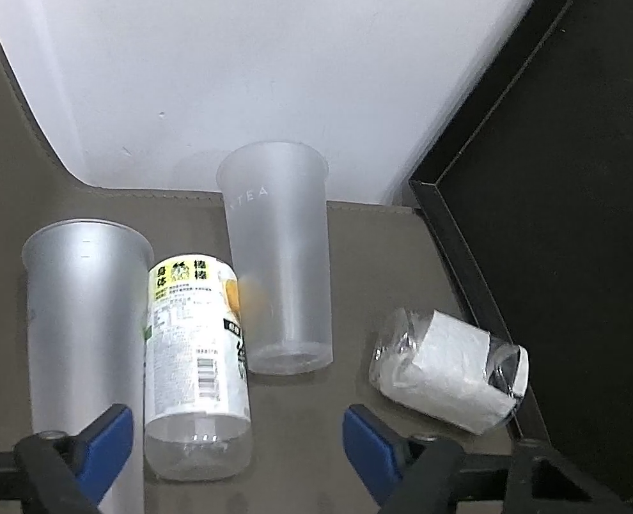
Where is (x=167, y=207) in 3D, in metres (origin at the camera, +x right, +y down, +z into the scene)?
(-0.121, -0.042, 0.374)

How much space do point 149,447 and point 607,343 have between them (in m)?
0.316

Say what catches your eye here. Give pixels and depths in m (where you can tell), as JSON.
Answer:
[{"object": "clear labelled bottle", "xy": [197, 379]}, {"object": "tabletop", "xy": [296, 449], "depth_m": 0.286}, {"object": "tall frosted cup", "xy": [85, 334], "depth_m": 0.227}]

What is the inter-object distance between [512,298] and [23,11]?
17.86 inches

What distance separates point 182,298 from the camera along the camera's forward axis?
0.265 m

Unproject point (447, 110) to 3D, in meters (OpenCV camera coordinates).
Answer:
(0.123, -0.136, 0.416)

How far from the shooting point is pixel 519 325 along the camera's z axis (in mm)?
374

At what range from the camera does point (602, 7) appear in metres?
0.283

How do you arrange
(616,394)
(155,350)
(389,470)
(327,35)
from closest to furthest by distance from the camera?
(389,470) < (155,350) < (616,394) < (327,35)

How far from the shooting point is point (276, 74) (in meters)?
0.370

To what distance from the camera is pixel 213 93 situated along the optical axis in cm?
37.3

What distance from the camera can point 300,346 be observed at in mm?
283

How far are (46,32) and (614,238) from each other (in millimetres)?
448

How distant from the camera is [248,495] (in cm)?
25.8

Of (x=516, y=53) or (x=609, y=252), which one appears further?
(x=516, y=53)

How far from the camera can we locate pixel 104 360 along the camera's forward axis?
0.228 meters

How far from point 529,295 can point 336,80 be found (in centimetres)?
23.7

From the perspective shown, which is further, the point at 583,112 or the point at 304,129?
the point at 304,129
